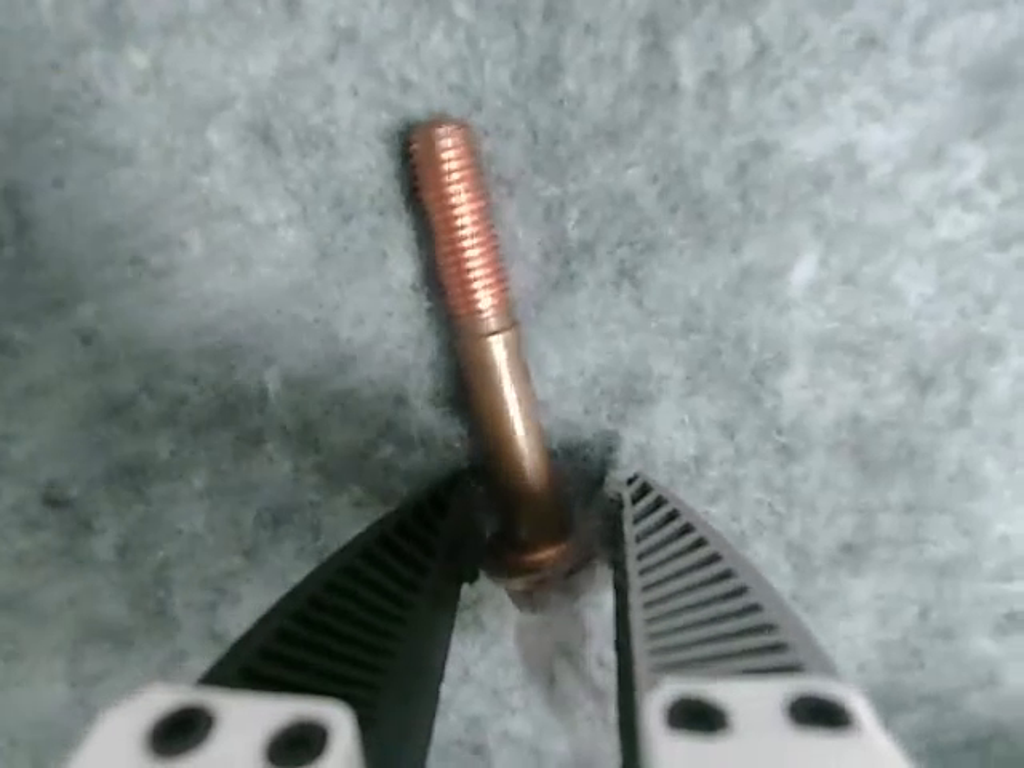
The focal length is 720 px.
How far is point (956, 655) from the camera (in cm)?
12.9
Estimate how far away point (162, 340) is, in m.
0.112
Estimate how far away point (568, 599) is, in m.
0.125
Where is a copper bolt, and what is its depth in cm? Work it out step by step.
Pixel: (532, 544)
Edges: (450, 120), (535, 581)
Span in pixels = sqrt((535 - 450)**2 + (581 - 120)**2) = 469 px
Physical span ~ 6.8 cm
Depth = focal length * physical span / span in pixels = 720 * 6.8 / 469 = 10.4 cm
